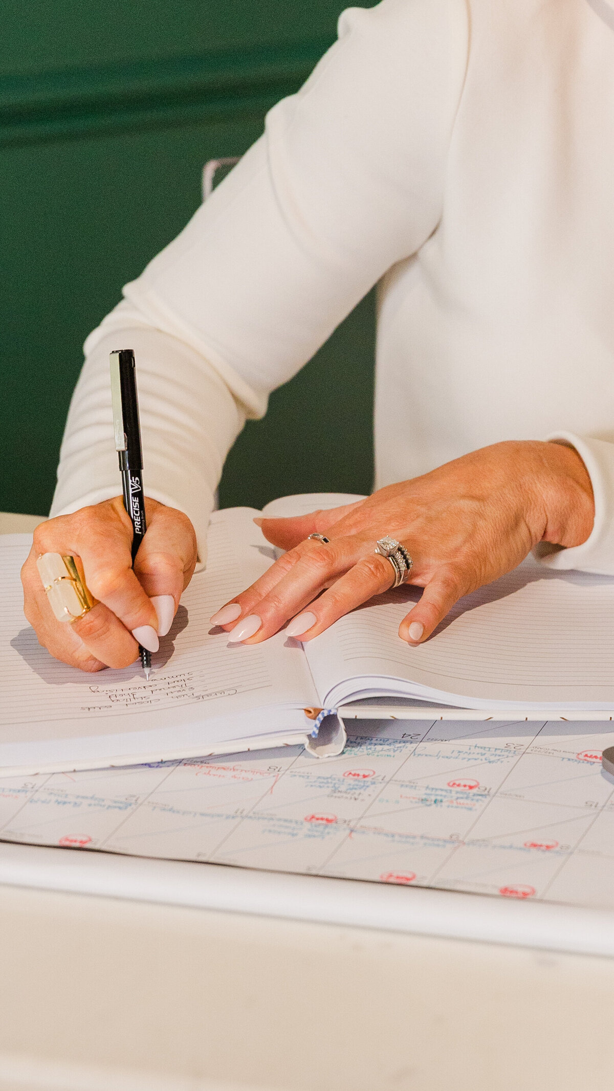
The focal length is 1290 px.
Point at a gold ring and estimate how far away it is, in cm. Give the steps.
Location: (64, 586)
Edges: (47, 553), (80, 618)
Size in the image = √((80 − 47)² + (618 − 553)²) = 73 px
True size ≈ 2.8 cm
Distance from the camera = focal length × true size / size in the image = 1290 × 2.8 / 73 = 49.5 cm
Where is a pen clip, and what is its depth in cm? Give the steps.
Location: (117, 403)
Edges: (112, 353), (121, 449)
Size in the image = √((121 − 112)² + (449 − 353)²) = 96 px
True size ≈ 4.1 cm
Distance from the camera = focal length × true size / size in the image = 1290 × 4.1 / 96 = 55.1 cm
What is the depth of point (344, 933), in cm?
40.0
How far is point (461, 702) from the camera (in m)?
0.49
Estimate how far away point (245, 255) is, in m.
0.69
